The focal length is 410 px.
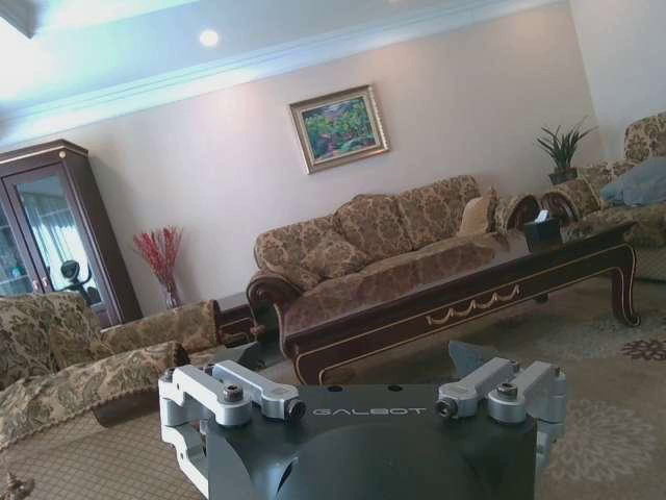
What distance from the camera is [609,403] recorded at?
1447 millimetres

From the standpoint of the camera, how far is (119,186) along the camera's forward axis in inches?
139.21

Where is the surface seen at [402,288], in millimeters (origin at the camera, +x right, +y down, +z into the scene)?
(316, 152, 1920)

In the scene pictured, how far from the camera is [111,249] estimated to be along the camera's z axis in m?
3.375

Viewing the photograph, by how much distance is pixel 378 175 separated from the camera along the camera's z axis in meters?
3.831

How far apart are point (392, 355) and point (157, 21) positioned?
2725 millimetres

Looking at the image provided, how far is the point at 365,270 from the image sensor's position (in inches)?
127.57

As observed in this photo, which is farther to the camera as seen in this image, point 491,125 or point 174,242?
point 491,125

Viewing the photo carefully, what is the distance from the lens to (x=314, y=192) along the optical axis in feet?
12.347

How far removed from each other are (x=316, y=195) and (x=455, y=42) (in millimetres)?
1964

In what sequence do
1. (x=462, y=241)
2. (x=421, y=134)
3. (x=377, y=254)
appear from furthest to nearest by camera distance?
(x=421, y=134) > (x=377, y=254) > (x=462, y=241)

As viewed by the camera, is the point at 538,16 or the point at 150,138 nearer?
the point at 150,138

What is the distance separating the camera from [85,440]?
55.46 inches

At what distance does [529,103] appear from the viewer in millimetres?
3975

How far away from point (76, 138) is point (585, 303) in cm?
404.6

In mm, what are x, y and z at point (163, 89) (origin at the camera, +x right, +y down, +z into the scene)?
(-1484, -1445, 3539)

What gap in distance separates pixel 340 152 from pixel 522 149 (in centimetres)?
180.0

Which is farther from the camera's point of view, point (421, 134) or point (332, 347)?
point (421, 134)

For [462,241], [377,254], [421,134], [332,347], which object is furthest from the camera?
[421,134]

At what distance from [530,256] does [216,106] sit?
115.40 inches

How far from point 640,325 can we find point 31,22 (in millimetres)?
3784

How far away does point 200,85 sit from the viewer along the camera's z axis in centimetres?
357.5

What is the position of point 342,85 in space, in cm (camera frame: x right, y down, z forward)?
(7.5, -155.0, 373.9)
